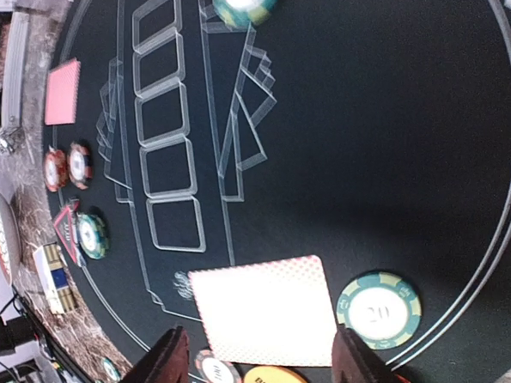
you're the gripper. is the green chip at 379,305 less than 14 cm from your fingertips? yep
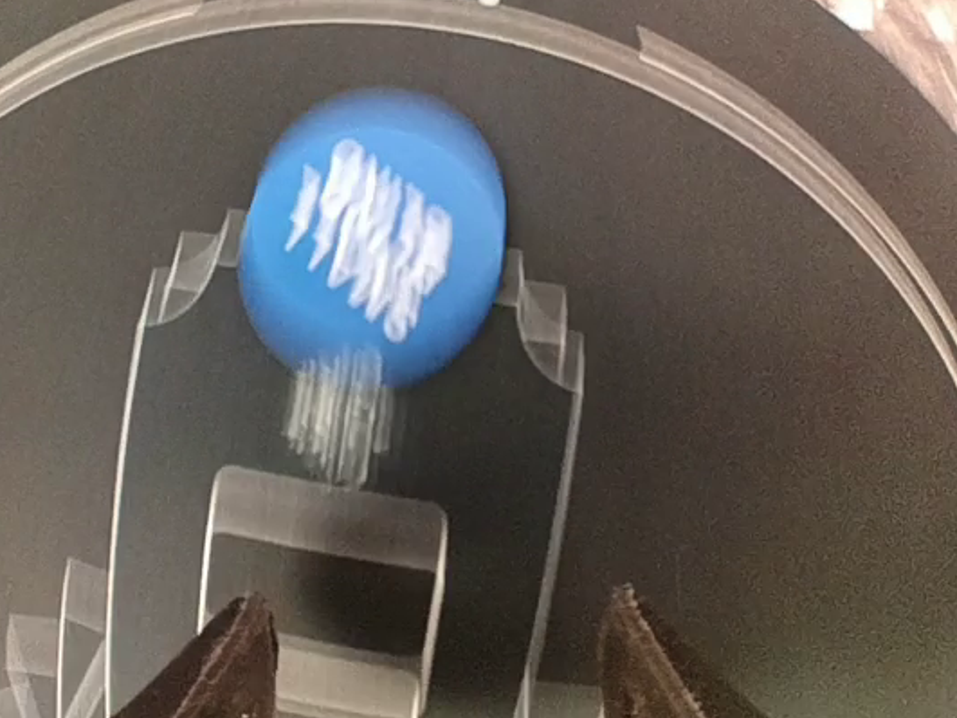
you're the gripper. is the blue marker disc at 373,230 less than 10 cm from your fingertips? yep
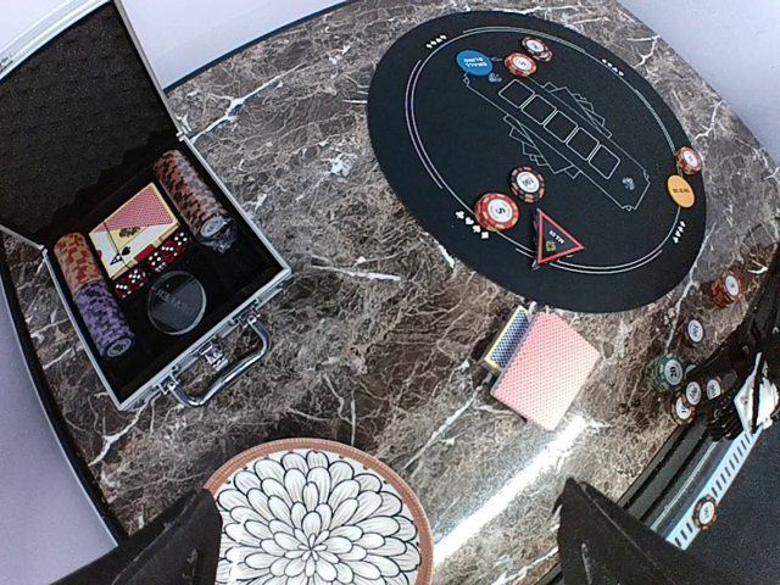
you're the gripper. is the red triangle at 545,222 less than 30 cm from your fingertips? nope
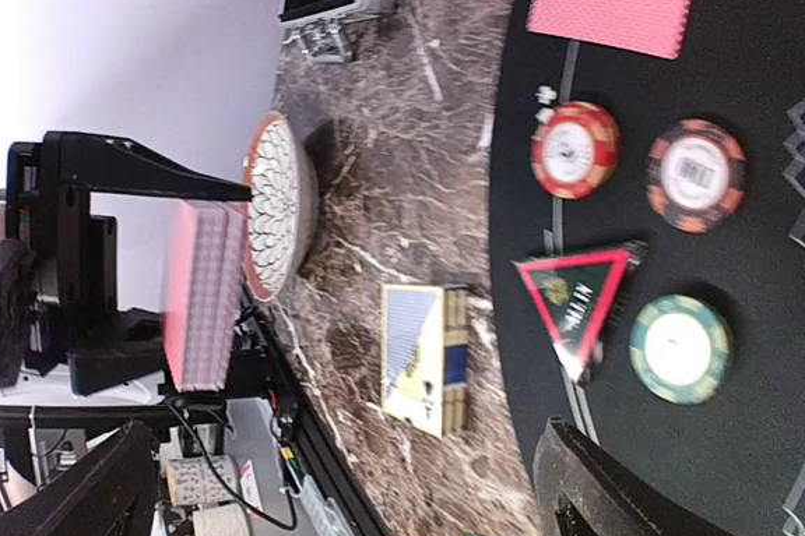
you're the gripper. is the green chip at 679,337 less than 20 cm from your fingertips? yep
